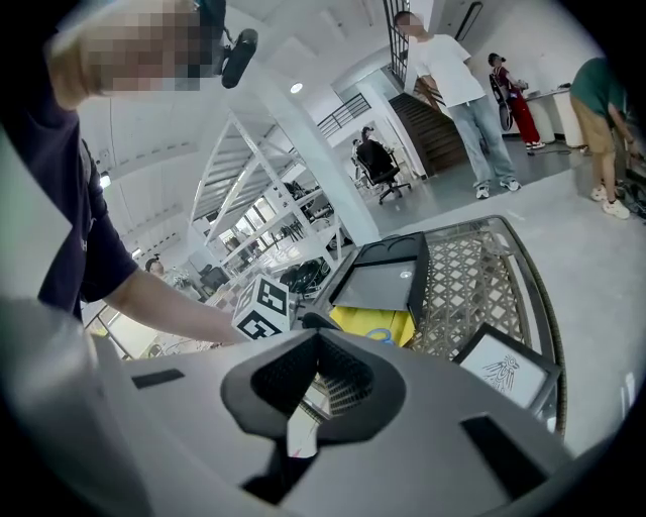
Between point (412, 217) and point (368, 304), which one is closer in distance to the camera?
point (368, 304)

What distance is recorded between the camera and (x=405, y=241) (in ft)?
1.299

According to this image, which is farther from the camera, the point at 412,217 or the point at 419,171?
the point at 419,171

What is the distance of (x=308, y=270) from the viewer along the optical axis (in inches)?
69.25

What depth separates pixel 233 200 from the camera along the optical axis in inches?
52.93

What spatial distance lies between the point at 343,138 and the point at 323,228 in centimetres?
574.9

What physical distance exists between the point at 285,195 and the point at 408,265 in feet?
3.173

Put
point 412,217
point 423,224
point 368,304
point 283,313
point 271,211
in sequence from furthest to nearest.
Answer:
1. point 271,211
2. point 412,217
3. point 423,224
4. point 368,304
5. point 283,313

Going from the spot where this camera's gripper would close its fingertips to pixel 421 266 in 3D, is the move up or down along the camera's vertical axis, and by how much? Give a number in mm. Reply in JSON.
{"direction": "up", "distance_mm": 30}

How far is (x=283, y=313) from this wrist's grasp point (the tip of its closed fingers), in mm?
119

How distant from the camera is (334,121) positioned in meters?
5.178

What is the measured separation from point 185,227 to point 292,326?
18.400ft

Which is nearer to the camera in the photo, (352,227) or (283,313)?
(283,313)

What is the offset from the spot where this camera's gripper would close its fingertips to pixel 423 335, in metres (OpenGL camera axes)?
(0.206, -0.104, -0.141)

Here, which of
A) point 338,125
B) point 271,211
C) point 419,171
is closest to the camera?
point 419,171

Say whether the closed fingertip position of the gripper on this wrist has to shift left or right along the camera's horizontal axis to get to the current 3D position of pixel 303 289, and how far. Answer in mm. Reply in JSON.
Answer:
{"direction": "left", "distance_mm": 203}

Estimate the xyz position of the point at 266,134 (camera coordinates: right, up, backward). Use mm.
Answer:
(-605, 1336, -1372)

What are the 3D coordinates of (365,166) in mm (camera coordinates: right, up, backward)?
(844, 1724, -2627)

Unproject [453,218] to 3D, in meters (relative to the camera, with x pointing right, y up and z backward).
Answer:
(1.175, 0.332, -1.094)

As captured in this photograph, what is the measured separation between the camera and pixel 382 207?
7.885 ft

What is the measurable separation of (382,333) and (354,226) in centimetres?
129.7

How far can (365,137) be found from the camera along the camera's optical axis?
285.7 cm

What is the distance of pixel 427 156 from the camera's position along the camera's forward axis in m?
2.391

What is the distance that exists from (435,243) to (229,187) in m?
2.526

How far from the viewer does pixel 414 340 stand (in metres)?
0.250

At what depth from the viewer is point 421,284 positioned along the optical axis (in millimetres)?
296

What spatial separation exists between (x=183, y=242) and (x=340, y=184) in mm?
5717
